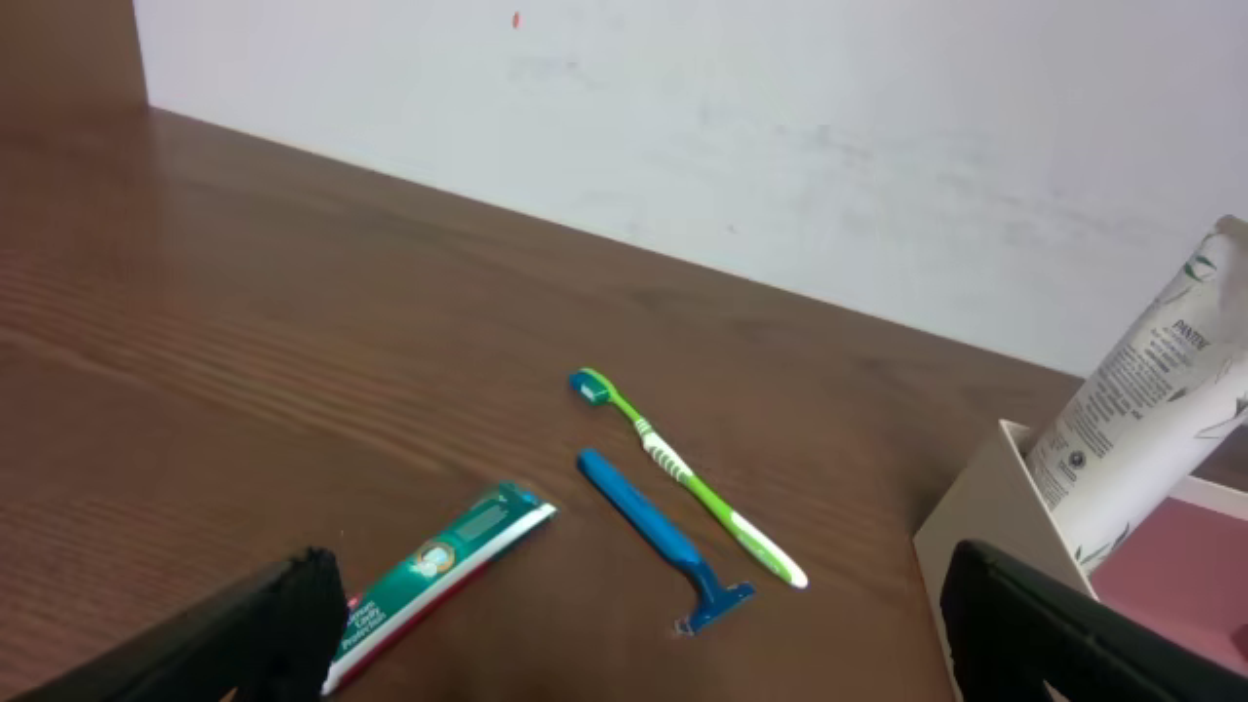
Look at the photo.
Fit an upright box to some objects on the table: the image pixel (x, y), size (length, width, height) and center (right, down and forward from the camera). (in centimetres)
- blue razor: [714, 599]; [11.1, 3.9, 1.8]; [0.9, 8.9, 30.9] cm

